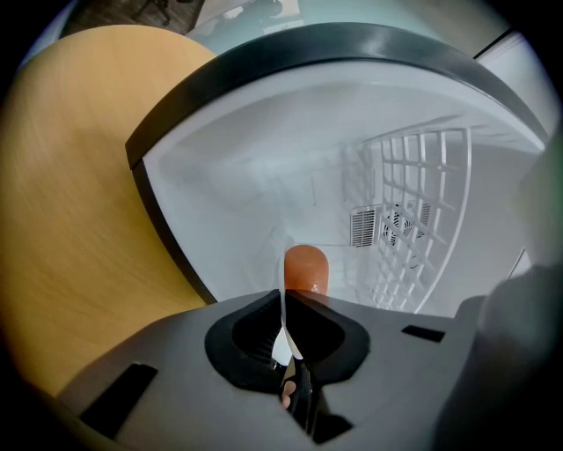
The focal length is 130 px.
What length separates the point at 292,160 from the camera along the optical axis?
22.5 cm

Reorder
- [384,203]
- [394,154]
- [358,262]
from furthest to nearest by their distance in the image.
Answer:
1. [358,262]
2. [384,203]
3. [394,154]

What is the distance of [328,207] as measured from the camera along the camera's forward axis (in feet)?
0.847

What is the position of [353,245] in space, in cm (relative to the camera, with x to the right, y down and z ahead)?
(16.3, 4.7, 28.7)

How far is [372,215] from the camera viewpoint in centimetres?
24.7

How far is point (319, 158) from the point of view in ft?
0.715

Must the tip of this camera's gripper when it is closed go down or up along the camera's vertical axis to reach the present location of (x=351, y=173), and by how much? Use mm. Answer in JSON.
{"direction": "up", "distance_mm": 149}

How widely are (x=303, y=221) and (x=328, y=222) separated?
54 millimetres

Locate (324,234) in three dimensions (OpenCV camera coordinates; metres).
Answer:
(0.092, 0.021, 0.287)

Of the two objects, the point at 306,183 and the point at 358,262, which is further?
the point at 358,262

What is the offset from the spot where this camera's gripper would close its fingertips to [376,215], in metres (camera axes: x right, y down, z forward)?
(0.189, -0.074, 0.135)

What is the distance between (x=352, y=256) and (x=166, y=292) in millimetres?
348

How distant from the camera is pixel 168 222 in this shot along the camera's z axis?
0.237 feet

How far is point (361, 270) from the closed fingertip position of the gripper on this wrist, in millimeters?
293

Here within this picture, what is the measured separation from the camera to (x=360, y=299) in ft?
0.960

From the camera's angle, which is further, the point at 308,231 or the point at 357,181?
the point at 308,231

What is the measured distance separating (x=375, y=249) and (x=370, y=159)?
20.4 centimetres

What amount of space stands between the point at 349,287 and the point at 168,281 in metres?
0.402

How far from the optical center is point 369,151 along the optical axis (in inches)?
7.62

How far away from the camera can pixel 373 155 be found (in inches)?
7.67

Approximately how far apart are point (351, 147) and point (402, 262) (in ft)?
1.006

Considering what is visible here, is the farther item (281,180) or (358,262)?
(358,262)

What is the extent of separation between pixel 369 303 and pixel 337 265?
0.134 metres

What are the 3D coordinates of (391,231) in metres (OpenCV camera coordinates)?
(0.234, 0.013, 0.241)

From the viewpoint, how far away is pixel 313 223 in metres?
0.279

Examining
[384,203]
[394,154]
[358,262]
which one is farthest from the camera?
[358,262]
